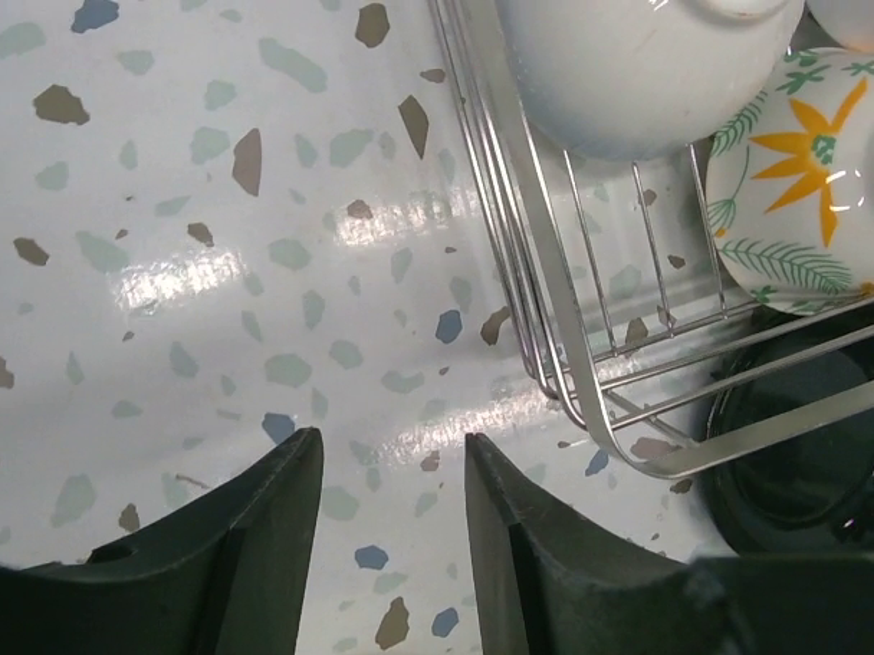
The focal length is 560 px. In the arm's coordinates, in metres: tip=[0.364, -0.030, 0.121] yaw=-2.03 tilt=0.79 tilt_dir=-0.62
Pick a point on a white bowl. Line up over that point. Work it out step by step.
White bowl: at (789, 165)
Spot straight below the gripper: (362, 387)
Error right in the picture ~ 0.165 m
Error up in the picture ~ 0.094 m
Picture right, in the arm's axes = (cos(yaw), sin(yaw)) = (cos(-2.03), sin(-2.03)) = (-0.443, -0.896)
Picture up, in the arm's axes = (-sin(yaw), cos(yaw)) = (0.896, -0.443)
Move = error right * picture right + error up * picture up = 0.165 * (-0.443, -0.896) + 0.094 * (0.896, -0.443) = (0.011, -0.189) m
Goal = tip + move = (0.364, -0.030) + (0.011, -0.189) = (0.375, -0.219) m
Length of the move = sqrt(0.011**2 + (-0.189)**2) = 0.189 m
Lined up before moving (within 0.02 m)? 0.189 >= 0.02, so no
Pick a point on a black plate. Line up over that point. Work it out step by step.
Black plate: at (798, 496)
Spot straight below the gripper: (362, 387)
Error right in the picture ~ 0.236 m
Error up in the picture ~ -0.064 m
Picture right, in the arm's axes = (cos(yaw), sin(yaw)) = (cos(-2.03), sin(-2.03)) = (-0.443, -0.896)
Picture up, in the arm's axes = (-sin(yaw), cos(yaw)) = (0.896, -0.443)
Move = error right * picture right + error up * picture up = 0.236 * (-0.443, -0.896) + (-0.064) * (0.896, -0.443) = (-0.162, -0.183) m
Goal = tip + move = (0.364, -0.030) + (-0.162, -0.183) = (0.202, -0.213) m
Length of the move = sqrt((-0.162)**2 + (-0.183)**2) = 0.244 m
Lined up before moving (within 0.02 m)? 0.244 >= 0.02, so no
